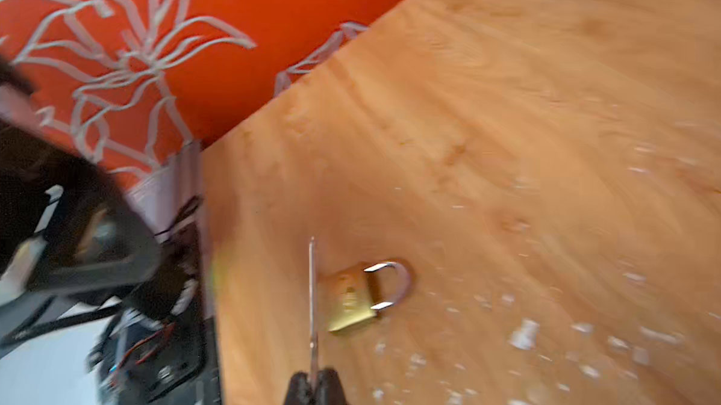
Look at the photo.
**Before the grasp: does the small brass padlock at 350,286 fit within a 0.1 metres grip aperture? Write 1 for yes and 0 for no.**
1

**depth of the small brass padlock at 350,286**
~335 millimetres

